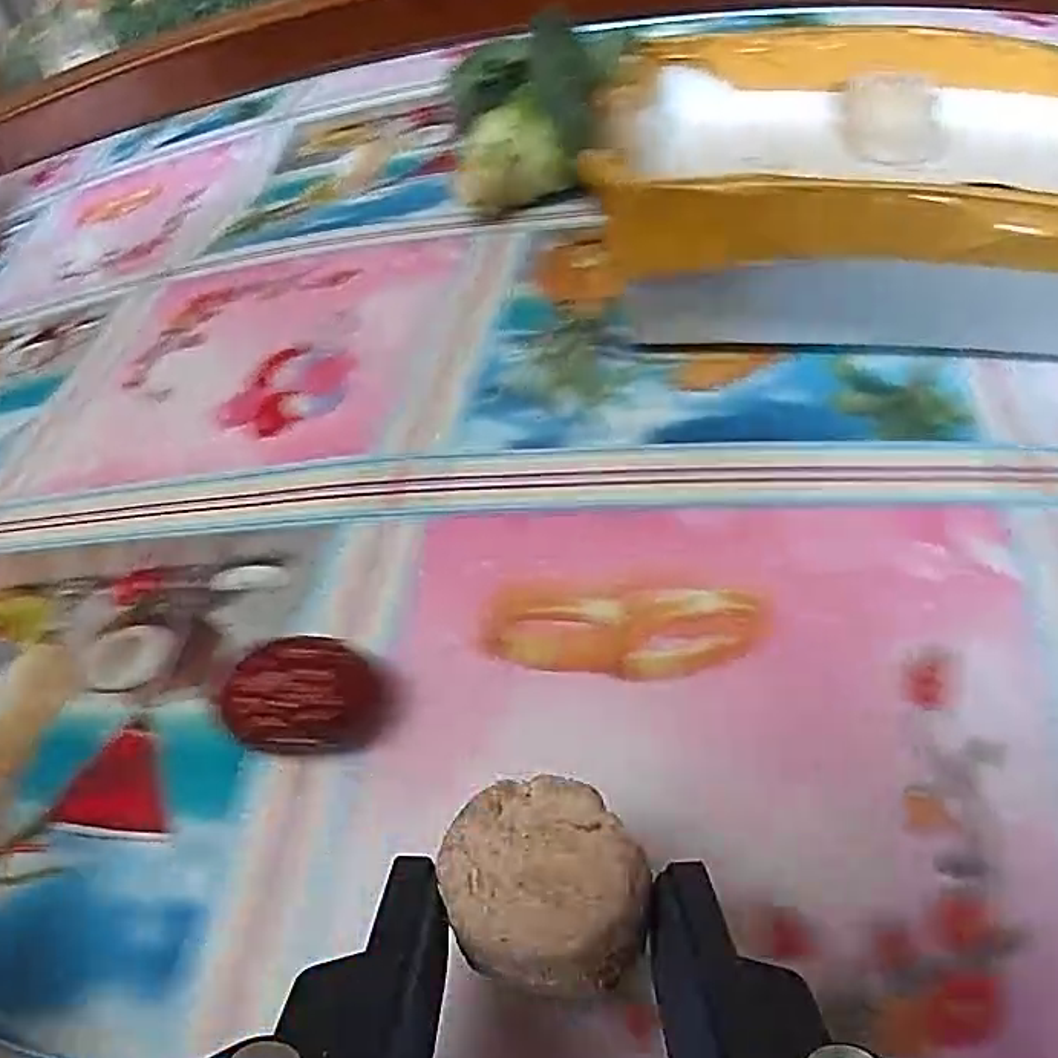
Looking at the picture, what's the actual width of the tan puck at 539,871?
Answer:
1.0 inches
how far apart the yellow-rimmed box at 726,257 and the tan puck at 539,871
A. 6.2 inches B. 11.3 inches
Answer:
A
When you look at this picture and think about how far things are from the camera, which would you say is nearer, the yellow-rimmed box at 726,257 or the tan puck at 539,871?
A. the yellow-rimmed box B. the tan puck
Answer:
B
